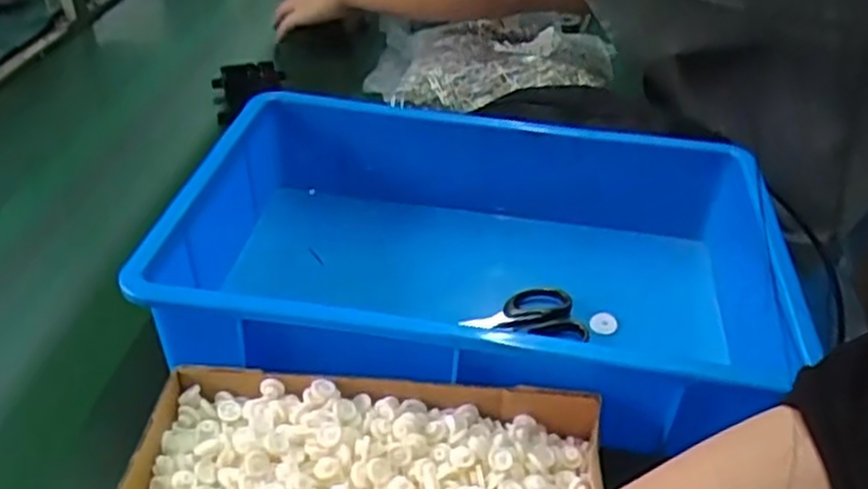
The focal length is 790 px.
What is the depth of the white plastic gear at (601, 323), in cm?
60.5
